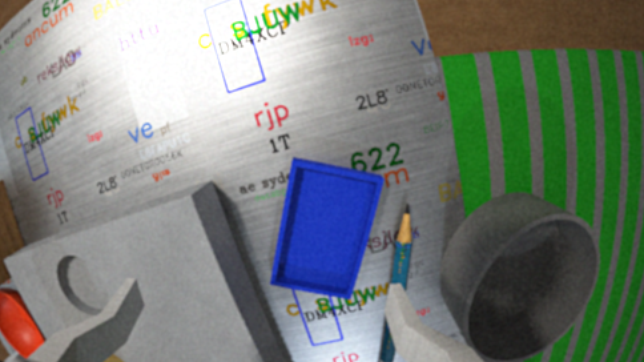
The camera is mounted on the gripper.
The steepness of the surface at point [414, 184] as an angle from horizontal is 0°.
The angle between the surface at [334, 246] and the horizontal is 0°.
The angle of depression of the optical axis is 77°.
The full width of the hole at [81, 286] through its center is 4.8 cm.
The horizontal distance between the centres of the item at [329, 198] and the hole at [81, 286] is 16.9 cm.
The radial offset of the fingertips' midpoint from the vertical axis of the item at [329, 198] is 2.5 cm.
